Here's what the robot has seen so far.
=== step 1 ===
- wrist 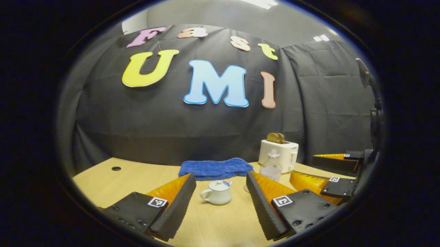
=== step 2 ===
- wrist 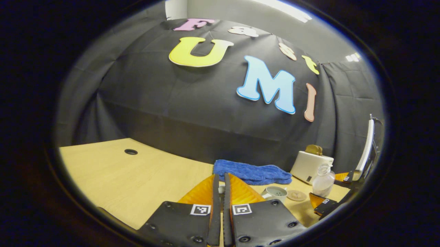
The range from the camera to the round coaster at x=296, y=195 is 0.232 m.
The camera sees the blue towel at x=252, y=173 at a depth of 0.386 m.
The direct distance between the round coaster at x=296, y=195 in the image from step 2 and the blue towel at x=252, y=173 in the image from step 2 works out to 0.213 m.
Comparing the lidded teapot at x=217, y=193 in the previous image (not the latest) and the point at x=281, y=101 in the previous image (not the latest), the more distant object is the point at x=281, y=101 in the previous image (not the latest).
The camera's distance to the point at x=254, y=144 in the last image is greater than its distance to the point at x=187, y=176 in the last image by 0.208 m.
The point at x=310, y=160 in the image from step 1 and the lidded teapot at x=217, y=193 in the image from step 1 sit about 0.800 m from each other.
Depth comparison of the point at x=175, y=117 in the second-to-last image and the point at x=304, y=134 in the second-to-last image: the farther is the point at x=304, y=134 in the second-to-last image.
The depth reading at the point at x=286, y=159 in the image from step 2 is 0.538 m.
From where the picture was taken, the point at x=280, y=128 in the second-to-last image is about 0.726 m away.
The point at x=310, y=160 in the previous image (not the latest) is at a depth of 0.598 m.
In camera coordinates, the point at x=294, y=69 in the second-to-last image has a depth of 0.737 m.
